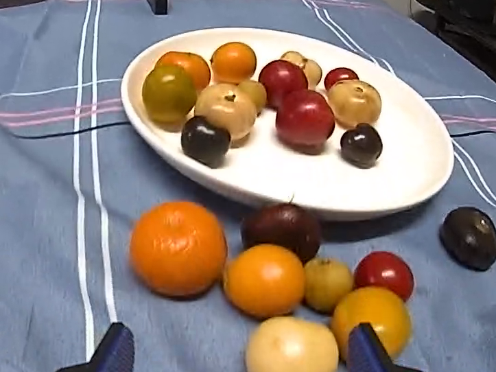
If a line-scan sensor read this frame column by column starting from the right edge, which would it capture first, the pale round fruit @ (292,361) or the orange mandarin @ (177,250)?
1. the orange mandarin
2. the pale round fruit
2.
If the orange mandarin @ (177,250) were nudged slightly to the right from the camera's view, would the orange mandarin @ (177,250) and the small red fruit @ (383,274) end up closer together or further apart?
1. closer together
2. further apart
1.
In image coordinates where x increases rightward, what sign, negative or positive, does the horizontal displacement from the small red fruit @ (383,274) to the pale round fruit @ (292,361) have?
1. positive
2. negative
2.
